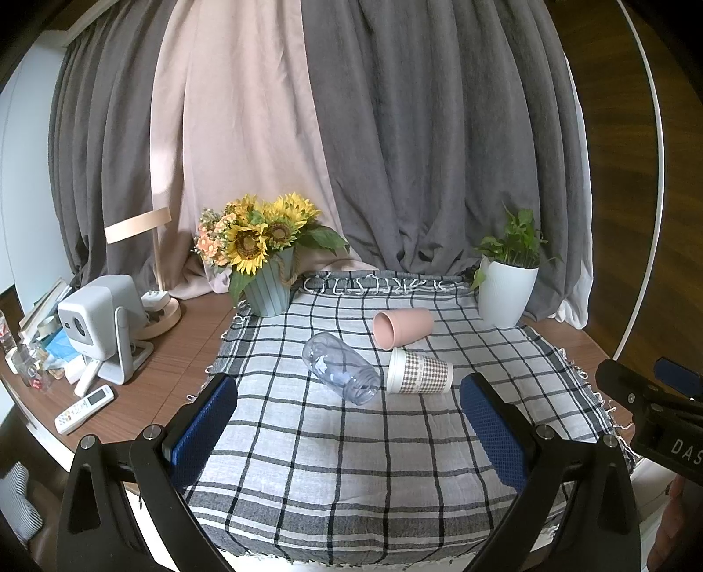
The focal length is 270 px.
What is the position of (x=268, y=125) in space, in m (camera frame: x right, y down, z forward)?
(-0.193, -0.421, 0.536)

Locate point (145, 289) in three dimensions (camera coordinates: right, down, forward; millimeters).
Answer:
(-662, -30, 700)

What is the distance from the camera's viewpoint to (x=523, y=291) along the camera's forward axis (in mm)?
504

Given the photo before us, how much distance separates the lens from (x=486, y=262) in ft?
1.745

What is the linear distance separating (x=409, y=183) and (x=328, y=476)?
0.610 m

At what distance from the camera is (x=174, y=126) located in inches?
19.87

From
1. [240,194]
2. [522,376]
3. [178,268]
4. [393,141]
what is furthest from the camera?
[178,268]

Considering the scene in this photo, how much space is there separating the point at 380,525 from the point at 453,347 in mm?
366

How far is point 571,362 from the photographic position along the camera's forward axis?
411mm

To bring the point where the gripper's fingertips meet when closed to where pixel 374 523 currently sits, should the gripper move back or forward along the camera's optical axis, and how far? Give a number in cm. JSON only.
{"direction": "forward", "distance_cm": 8.6}

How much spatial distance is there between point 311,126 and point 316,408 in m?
0.644

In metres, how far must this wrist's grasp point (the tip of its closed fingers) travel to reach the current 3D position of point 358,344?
0.397

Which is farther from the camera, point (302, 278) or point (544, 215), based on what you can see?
point (302, 278)

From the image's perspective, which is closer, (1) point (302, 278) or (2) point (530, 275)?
(2) point (530, 275)

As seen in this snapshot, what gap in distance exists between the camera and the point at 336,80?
1.582 ft

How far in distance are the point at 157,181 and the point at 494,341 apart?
95.1 centimetres

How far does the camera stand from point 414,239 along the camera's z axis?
67.0cm

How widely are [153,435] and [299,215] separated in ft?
1.738

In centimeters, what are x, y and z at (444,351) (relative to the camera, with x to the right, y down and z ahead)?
(18.6, 10.2, 49.2)

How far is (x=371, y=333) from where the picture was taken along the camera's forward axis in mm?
555

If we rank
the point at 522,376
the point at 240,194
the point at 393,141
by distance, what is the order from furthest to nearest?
the point at 240,194 → the point at 393,141 → the point at 522,376

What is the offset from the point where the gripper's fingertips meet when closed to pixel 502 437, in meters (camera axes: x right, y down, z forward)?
(0.050, 0.010, -0.062)

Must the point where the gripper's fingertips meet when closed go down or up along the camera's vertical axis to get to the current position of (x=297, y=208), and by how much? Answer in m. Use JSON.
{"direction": "up", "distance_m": 0.228}

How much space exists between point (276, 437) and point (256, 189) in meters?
0.563

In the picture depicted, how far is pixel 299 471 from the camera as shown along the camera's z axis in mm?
281

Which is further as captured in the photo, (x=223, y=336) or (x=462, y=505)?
(x=223, y=336)

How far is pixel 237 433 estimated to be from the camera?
1.068 feet
